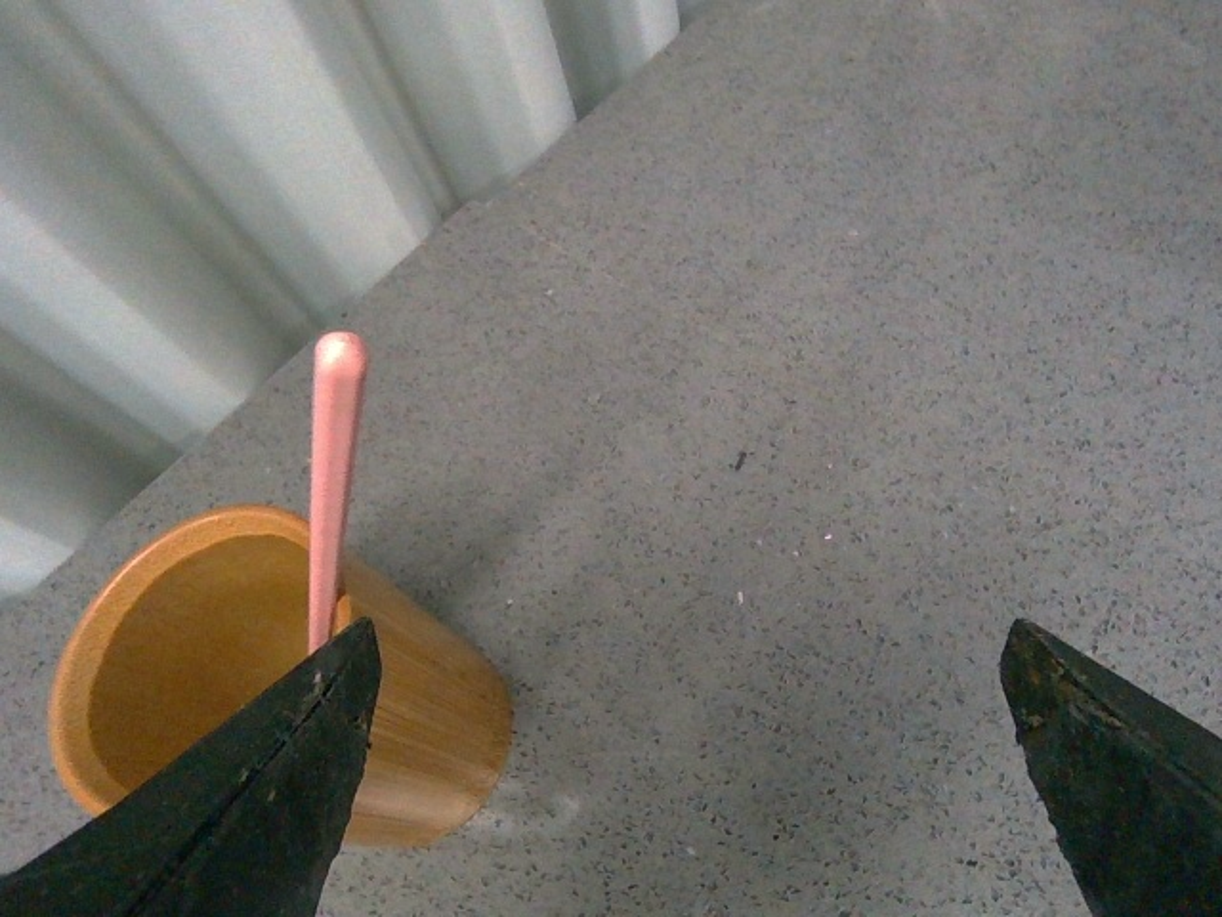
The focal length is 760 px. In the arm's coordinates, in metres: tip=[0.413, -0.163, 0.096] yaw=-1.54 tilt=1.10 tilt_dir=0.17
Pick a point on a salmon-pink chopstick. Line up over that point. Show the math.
Salmon-pink chopstick: at (340, 362)
Going straight down, the gripper lands at: (775, 826)
Gap right in the image ≈ -0.048 m
Gap up in the image ≈ 0.041 m
Image right, in the arm's axes = (cos(yaw), sin(yaw)) = (cos(-1.54), sin(-1.54)) = (0.031, -1.000)
Image up, in the arm's axes = (-sin(yaw), cos(yaw)) = (1.000, 0.031)
Move = gap right * image right + gap up * image up = -0.048 * (0.031, -1.000) + 0.041 * (1.000, 0.031) = (0.040, 0.049) m
New position = tip + move = (0.413, -0.163) + (0.040, 0.049) = (0.453, -0.114) m
Distance to move = sqrt(0.040^2 + 0.049^2) = 0.063 m
Already lined up (within 0.02 m)? 0.063 >= 0.02, so no
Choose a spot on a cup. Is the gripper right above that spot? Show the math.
Cup: at (197, 621)
Going straight down, the gripper lands at: (775, 826)
Gap right in the image ≈ -0.155 m
Gap up in the image ≈ 0.043 m
Image right, in the arm's axes = (cos(yaw), sin(yaw)) = (cos(-1.54), sin(-1.54)) = (0.031, -1.000)
Image up, in the arm's axes = (-sin(yaw), cos(yaw)) = (1.000, 0.031)
Move = gap right * image right + gap up * image up = -0.155 * (0.031, -1.000) + 0.043 * (1.000, 0.031) = (0.038, 0.156) m
New position = tip + move = (0.413, -0.163) + (0.038, 0.156) = (0.451, -0.007) m
Distance to move = sqrt(0.038^2 + 0.156^2) = 0.161 m
Lined up (within 0.02 m)? 0.161 >= 0.02, so no
